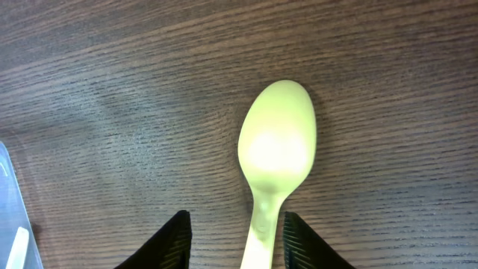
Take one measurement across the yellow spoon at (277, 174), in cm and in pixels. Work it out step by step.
Actual span ~ 2.7 cm
Endpoints: (244, 174), (307, 174)
Span in the image = 307 - 244 = 63 px
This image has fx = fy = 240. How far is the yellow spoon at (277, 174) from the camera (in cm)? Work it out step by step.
Depth = focal length * actual span / span in the image = 240 * 2.7 / 63 = 10.3 cm
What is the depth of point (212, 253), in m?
0.13
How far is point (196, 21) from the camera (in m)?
0.12
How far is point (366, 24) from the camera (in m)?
0.10
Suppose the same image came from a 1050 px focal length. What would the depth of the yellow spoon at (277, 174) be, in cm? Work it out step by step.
Depth = focal length * actual span / span in the image = 1050 * 2.7 / 63 = 45.0 cm
